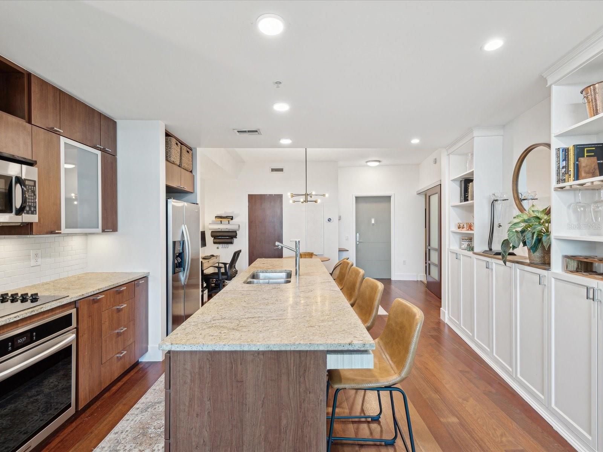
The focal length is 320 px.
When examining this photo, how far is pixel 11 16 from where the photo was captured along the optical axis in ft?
5.28

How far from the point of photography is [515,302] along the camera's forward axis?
2.59 metres

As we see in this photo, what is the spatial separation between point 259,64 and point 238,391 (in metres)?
1.93

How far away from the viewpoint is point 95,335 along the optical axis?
7.76 ft

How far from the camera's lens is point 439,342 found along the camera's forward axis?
12.0 ft

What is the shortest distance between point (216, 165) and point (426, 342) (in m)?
4.22

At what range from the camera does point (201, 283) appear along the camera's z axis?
4605 mm

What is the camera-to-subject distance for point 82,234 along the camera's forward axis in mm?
2967

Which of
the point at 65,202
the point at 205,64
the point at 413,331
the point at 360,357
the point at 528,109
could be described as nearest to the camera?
the point at 360,357

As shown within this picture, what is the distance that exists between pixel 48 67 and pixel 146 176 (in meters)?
1.23

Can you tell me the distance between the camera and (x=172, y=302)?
3.43 meters

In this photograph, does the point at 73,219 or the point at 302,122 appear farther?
the point at 302,122

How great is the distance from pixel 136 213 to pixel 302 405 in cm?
267

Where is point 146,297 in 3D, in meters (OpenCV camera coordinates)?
(-1.55, 0.72, 3.19)

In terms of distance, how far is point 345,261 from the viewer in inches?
145

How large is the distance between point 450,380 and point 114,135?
3.92 metres

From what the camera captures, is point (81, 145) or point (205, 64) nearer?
point (205, 64)

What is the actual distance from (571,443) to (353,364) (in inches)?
66.2

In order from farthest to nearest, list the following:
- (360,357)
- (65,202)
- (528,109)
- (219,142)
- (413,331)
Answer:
1. (219,142)
2. (528,109)
3. (65,202)
4. (413,331)
5. (360,357)

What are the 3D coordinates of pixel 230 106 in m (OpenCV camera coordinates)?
(-0.64, -1.08, 2.86)

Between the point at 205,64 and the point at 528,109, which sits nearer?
the point at 205,64

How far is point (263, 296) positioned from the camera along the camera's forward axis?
214cm

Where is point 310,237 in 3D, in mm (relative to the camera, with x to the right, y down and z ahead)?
(203, 253, 7016)
